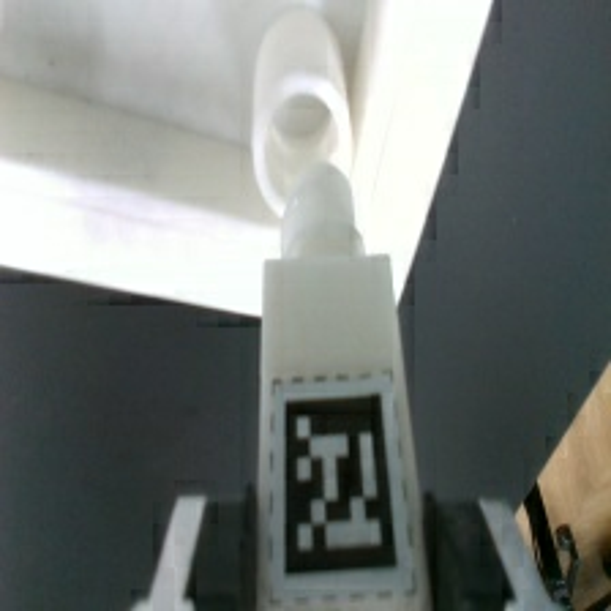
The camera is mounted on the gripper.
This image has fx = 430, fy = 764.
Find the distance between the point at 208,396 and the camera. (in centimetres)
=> I'd say 23.5 centimetres.
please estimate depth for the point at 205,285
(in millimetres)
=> I'd say 162 millimetres.
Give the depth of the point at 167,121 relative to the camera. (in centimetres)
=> About 16.4 centimetres from the camera.
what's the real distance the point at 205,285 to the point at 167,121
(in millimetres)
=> Roughly 38 millimetres.
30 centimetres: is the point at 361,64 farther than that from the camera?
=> No
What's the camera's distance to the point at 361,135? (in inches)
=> About 5.7 inches.
